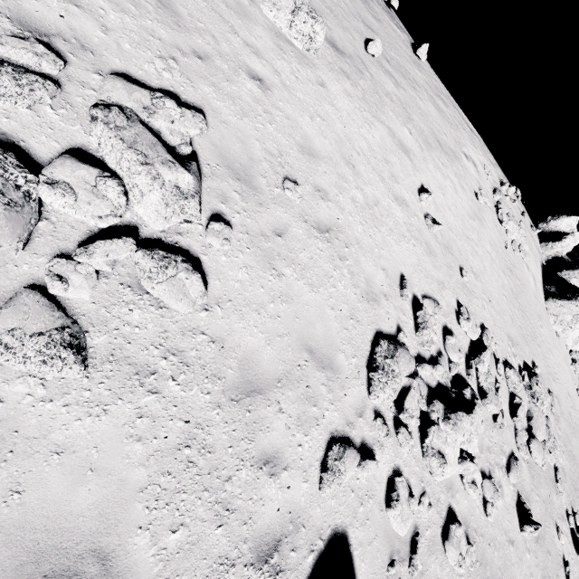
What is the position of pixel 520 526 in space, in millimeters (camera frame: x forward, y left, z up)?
(9352, -7467, -7671)

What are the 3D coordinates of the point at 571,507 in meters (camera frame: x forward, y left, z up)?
(13.62, -13.26, -10.28)

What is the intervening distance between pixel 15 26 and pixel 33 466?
577 centimetres

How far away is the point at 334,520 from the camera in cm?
498

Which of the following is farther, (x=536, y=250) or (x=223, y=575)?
(x=536, y=250)

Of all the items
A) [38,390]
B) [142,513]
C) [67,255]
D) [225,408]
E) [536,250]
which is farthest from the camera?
[536,250]

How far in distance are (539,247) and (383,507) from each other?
2591 centimetres

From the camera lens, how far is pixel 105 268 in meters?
3.76

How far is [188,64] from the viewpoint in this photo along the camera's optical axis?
19.4 ft

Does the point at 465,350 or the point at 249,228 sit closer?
the point at 249,228

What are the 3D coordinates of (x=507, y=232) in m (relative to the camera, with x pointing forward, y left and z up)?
(17.38, -13.11, 3.39)

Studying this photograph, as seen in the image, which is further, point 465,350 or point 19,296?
point 465,350

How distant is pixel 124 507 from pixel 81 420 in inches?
43.4

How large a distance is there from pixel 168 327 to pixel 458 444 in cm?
771

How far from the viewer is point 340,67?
10320 millimetres

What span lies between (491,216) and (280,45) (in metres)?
14.5

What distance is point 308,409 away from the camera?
528 centimetres

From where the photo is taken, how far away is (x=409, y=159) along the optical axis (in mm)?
11578

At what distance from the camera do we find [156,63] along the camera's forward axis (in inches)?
212

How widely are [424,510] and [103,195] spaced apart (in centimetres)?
876

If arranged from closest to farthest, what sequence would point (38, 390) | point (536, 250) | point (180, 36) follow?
point (38, 390) < point (180, 36) < point (536, 250)

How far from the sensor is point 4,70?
12.2 ft

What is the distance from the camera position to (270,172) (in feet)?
21.3
